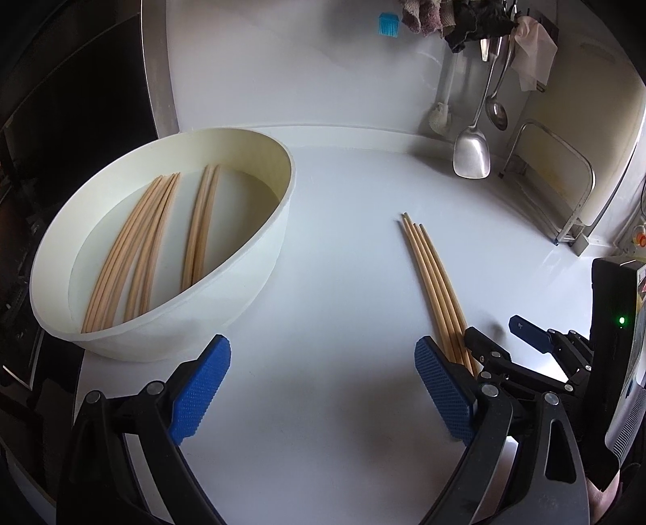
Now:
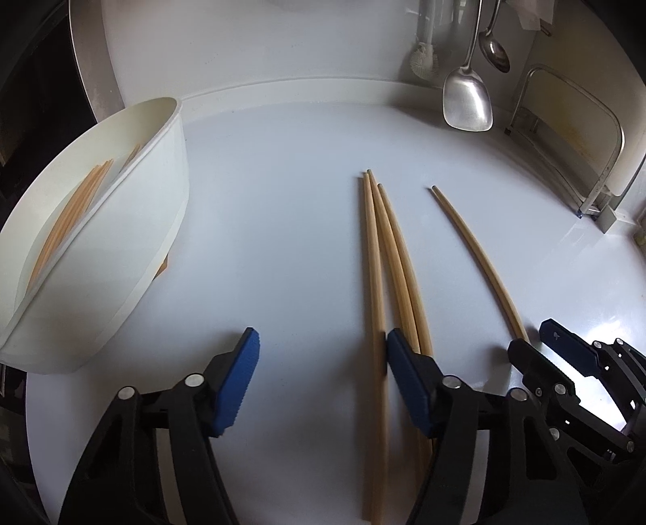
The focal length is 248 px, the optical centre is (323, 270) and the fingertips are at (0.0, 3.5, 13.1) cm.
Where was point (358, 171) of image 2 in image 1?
[397, 213]
